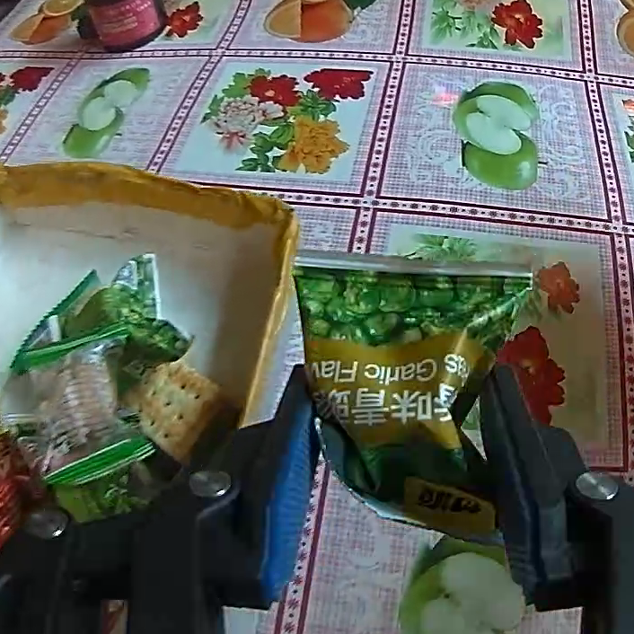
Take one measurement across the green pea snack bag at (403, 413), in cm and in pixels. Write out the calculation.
Real size ~ 5.5 cm
Edges: (397, 519), (414, 260)
Size in the image = sqrt((414 - 397)**2 + (519 - 260)**2) = 260 px
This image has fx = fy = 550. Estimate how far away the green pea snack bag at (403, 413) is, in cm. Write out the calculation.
Distance from the camera = focal length * real size / size in the image = 550 * 5.5 / 260 = 11.6 cm
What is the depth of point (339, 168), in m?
0.278
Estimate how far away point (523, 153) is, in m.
0.283
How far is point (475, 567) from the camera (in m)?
0.170
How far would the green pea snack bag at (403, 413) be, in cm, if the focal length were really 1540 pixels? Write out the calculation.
Distance from the camera = focal length * real size / size in the image = 1540 * 5.5 / 260 = 32.6 cm
